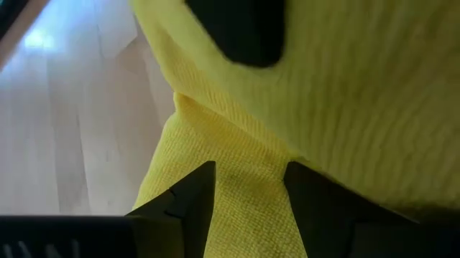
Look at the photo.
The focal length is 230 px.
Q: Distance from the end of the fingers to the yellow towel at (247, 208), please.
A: 2.0 centimeters
